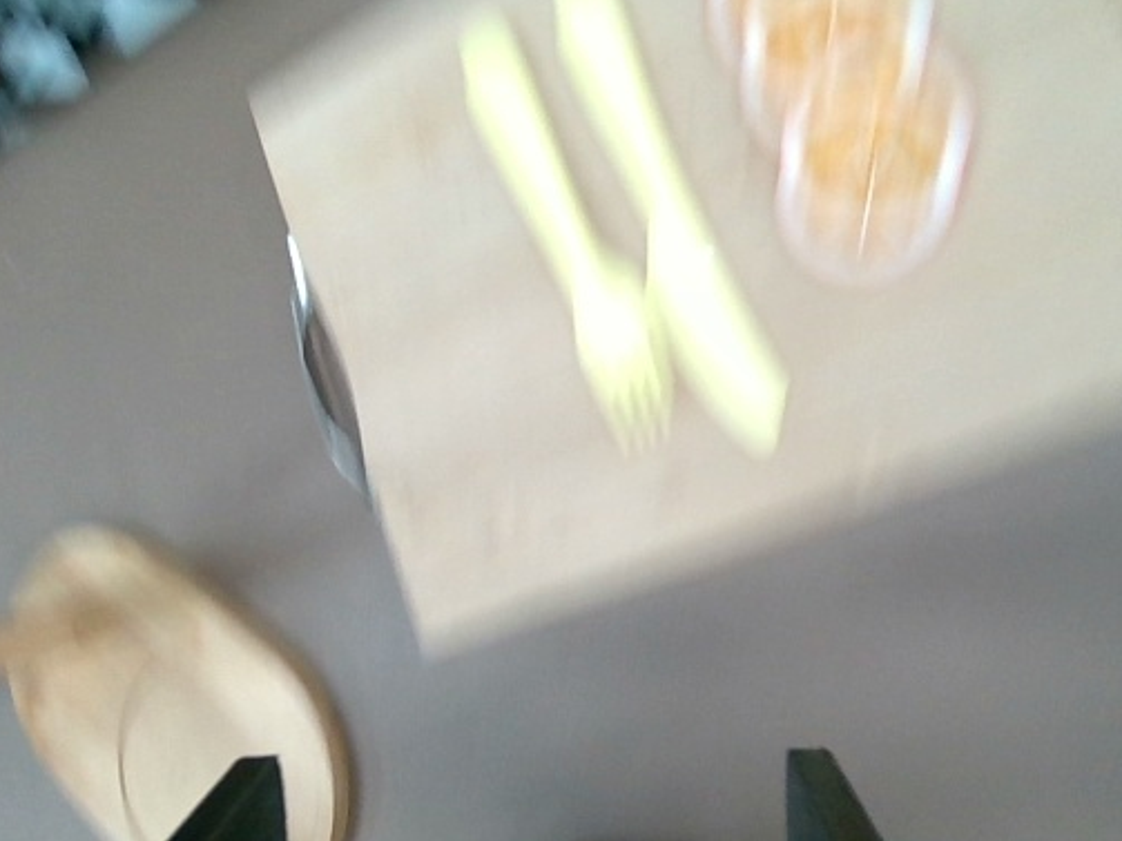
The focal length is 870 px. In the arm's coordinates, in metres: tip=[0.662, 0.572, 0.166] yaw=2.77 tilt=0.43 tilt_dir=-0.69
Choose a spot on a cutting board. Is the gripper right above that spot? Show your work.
Cutting board: pixel (1111, 282)
Where the gripper would land: (734, 624)
Error right in the image ~ 0.119 m
Error up in the image ~ 0.109 m
Image right, in the arm's axes = (cos(yaw), sin(yaw)) = (cos(2.77), sin(2.77)) = (-0.932, 0.363)
Image up, in the arm's axes = (-sin(yaw), cos(yaw)) = (-0.363, -0.932)
Move = error right * image right + error up * image up = 0.119 * (-0.932, 0.363) + 0.109 * (-0.363, -0.932) = (-0.150, -0.058) m
Target = tip + move = (0.662, 0.572) + (-0.150, -0.058) = (0.512, 0.514) m
Length of the move = sqrt((-0.150)**2 + (-0.058)**2) = 0.161 m
Lined up (within 0.02 m)? 0.161 >= 0.02, so no
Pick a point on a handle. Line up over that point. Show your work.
Handle: pixel (503, 99)
Where the gripper would land: (734, 624)
Error right in the image ~ -0.077 m
Error up in the image ~ 0.193 m
Image right, in the arm's axes = (cos(yaw), sin(yaw)) = (cos(2.77), sin(2.77)) = (-0.932, 0.363)
Image up, in the arm's axes = (-sin(yaw), cos(yaw)) = (-0.363, -0.932)
Move = error right * image right + error up * image up = -0.077 * (-0.932, 0.363) + 0.193 * (-0.363, -0.932) = (0.002, -0.208) m
Target = tip + move = (0.662, 0.572) + (0.002, -0.208) = (0.664, 0.364) m
Length of the move = sqrt(0.002**2 + (-0.208)**2) = 0.208 m
Already lined up (within 0.02 m)? 0.208 >= 0.02, so no
